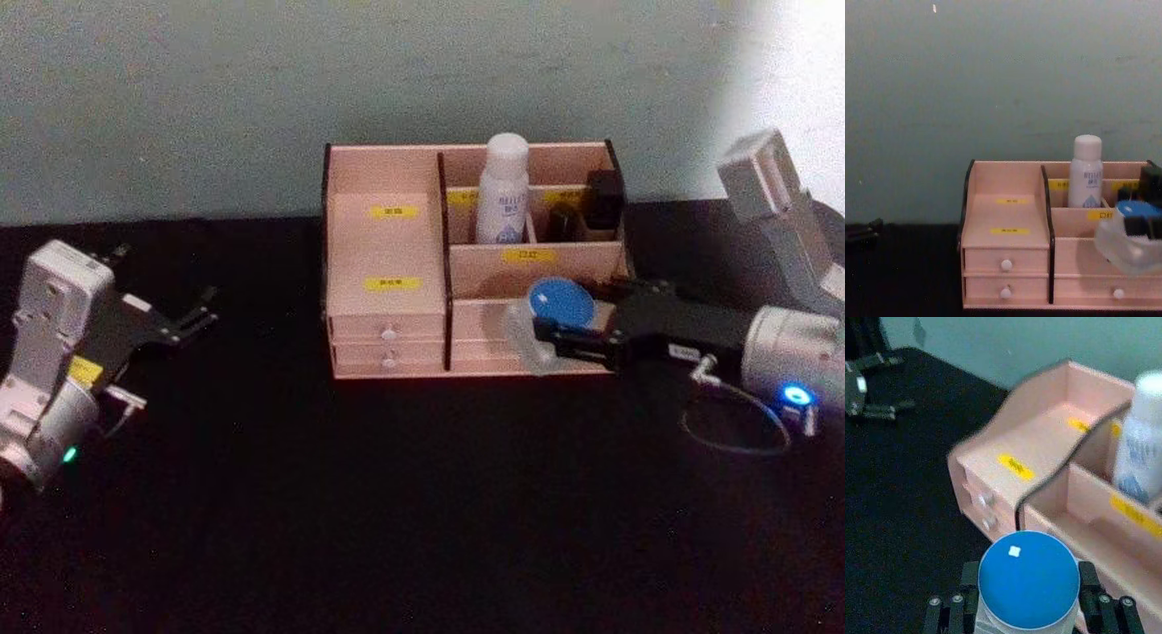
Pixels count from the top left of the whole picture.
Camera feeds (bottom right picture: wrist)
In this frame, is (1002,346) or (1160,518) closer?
(1160,518)

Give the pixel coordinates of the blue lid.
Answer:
[1025, 581]

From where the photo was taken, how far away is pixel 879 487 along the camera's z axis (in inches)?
18.16

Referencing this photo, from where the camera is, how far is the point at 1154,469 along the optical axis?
25.4 cm

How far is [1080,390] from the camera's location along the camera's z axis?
399 mm

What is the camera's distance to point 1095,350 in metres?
0.451

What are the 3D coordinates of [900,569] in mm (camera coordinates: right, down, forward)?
(-111, 101, 358)

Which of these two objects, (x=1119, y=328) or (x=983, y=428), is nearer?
(x=983, y=428)

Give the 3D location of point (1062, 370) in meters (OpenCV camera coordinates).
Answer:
(0.072, -0.128, 0.394)

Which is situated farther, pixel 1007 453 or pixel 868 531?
pixel 868 531

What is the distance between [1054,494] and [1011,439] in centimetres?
9.6

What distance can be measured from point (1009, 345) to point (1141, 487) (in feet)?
1.354

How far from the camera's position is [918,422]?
583 millimetres

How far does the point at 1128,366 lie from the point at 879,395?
488 millimetres

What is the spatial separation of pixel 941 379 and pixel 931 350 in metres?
0.154

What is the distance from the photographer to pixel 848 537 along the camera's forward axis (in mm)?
398

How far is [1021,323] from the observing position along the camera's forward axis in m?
0.532

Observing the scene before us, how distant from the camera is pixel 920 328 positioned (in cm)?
80.0
